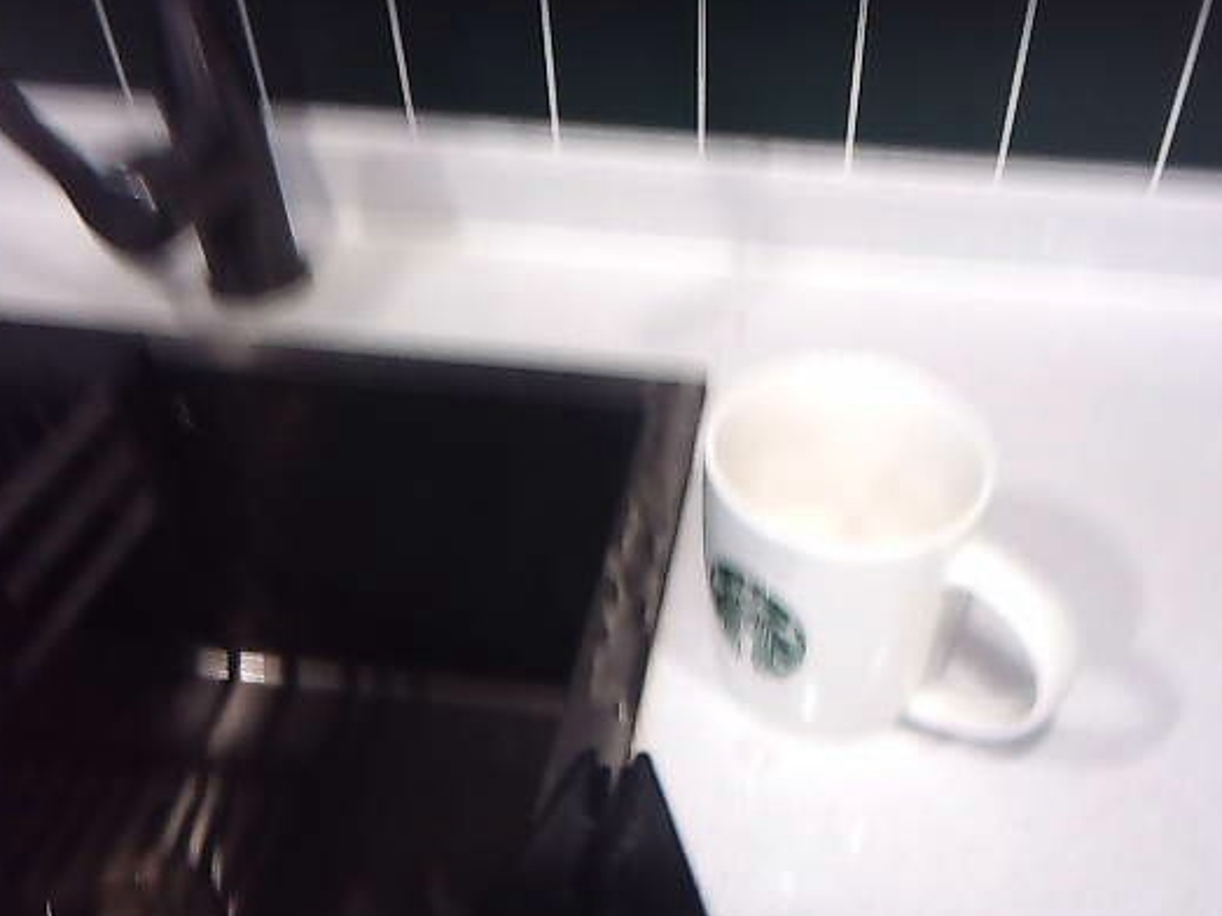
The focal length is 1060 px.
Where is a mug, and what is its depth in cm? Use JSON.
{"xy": [849, 468], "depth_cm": 35.6}
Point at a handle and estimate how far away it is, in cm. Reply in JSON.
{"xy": [984, 573], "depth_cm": 29.6}
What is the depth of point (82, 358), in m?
0.475
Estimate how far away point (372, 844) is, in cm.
51.4
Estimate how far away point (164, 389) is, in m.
0.485
